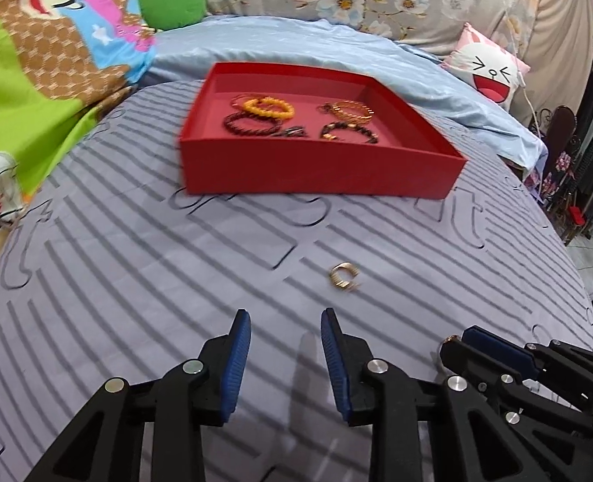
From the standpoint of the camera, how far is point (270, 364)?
126 millimetres

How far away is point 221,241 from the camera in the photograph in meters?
0.170

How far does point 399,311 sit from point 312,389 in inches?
2.90

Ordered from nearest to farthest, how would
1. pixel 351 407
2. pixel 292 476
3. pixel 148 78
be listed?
pixel 351 407 → pixel 292 476 → pixel 148 78

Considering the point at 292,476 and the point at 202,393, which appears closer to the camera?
the point at 202,393

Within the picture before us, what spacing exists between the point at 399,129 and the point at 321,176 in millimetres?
175

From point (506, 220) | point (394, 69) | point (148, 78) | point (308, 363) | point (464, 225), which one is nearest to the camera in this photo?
point (308, 363)

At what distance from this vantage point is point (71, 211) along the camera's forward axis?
0.537 feet

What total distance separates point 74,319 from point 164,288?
0.064 metres

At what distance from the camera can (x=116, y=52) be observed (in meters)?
0.339

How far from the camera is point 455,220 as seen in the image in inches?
8.79

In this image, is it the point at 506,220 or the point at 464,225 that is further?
the point at 506,220

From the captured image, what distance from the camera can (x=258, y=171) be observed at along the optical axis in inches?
7.28

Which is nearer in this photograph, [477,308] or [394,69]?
[477,308]

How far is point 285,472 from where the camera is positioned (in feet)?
0.296

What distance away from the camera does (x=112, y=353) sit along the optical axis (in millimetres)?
111

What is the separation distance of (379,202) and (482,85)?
115.9cm

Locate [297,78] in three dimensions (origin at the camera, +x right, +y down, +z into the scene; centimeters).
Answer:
(0.4, -23.5, 33.8)

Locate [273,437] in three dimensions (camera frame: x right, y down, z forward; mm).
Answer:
(-10, 92, 101)

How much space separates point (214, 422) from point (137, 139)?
28.1 cm

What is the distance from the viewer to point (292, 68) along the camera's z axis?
1.067ft

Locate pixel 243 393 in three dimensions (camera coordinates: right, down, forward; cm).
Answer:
(-2.5, 7.4, 11.4)

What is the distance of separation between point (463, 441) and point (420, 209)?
0.677 feet
